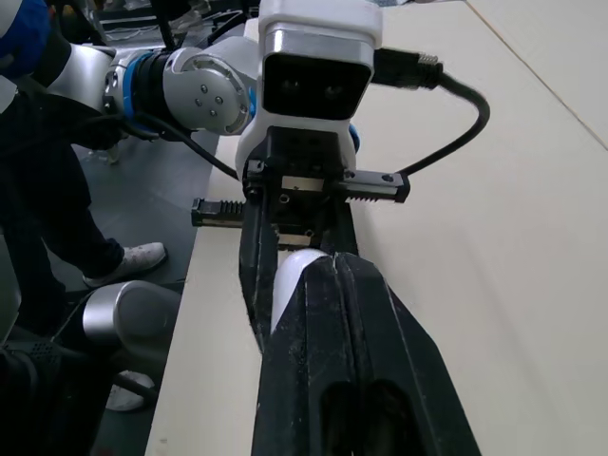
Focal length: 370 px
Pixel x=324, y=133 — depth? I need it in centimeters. Approximately 16.7 centimeters
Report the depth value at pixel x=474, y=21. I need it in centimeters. Approximately 57.6 centimeters
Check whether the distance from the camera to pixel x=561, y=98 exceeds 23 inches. Nope
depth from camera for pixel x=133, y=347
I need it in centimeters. Approximately 38.3 centimeters
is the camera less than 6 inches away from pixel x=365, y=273 Yep
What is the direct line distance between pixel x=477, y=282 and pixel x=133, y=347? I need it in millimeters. Approximately 336 millimeters
